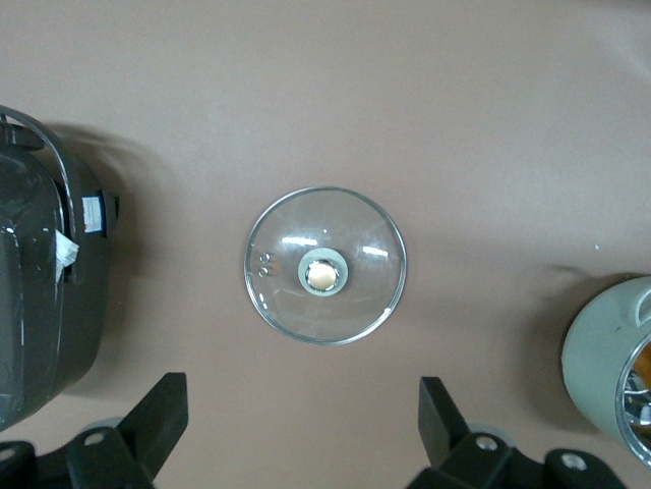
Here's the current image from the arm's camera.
### Which one is more in the foreground, the spot at (446, 253) or the spot at (39, 153)?
Looks like the spot at (39, 153).

### Kindly provide the distance between the spot at (200, 28) and the spot at (24, 275). Measure in millimeters.
About 390 mm.

### Depth of the spot at (200, 28) from the viewer in millimeters?
Somewhere near 548 mm.

### Please report the distance between the lens and the spot at (326, 281). Measure in millimeters.
The camera is 544 mm from the spot at (326, 281).

### depth of the spot at (254, 284)
Measure in millimeters.
The spot at (254, 284) sits about 598 mm away.

### distance camera the spot at (335, 347)
Measure in millimeters.
I'd estimate 612 mm.

### The spot at (24, 275) is how far from the camera in millimeters?
Roughly 411 mm from the viewpoint.

### How far is the spot at (39, 153) away from the spot at (335, 347) in millimeters?
roughly 466 mm

